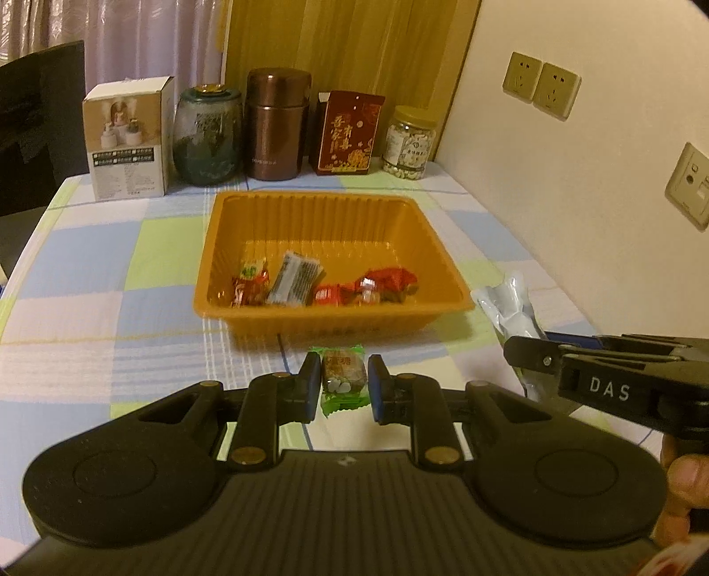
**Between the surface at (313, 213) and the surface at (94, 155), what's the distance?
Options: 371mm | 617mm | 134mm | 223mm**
371mm

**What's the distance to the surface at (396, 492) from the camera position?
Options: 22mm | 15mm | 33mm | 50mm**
50mm

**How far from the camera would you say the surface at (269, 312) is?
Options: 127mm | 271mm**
271mm

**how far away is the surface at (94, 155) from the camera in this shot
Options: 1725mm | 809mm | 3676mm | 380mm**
380mm

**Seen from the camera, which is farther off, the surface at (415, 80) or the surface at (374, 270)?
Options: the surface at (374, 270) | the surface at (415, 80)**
the surface at (415, 80)

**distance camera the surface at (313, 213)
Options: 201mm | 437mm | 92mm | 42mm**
437mm

